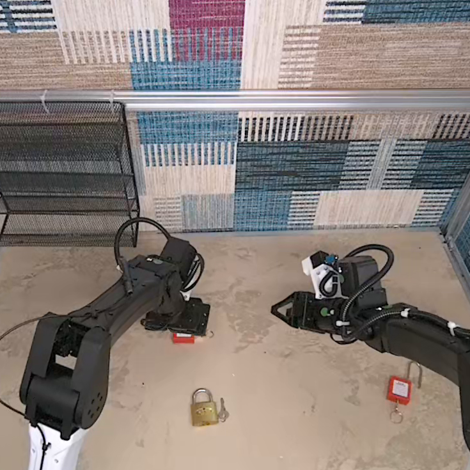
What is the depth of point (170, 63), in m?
0.933
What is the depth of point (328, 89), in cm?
99.2
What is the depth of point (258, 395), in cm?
94.4
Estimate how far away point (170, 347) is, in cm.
102.8
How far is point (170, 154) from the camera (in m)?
1.110
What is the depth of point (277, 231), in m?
1.274
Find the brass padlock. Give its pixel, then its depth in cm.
(203, 414), 91.4 cm
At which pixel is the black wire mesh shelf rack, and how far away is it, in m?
(38, 173), 1.127 m
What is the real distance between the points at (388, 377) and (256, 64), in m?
0.673
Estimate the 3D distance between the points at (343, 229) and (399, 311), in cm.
60.4
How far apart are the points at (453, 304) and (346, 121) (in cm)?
47.5
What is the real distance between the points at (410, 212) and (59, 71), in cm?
90.5
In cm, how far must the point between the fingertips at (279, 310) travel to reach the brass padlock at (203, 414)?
24.9
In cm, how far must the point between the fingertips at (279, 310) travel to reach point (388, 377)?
26.0
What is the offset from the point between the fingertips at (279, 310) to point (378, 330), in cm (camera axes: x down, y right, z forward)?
1.5, 10.6, -24.4
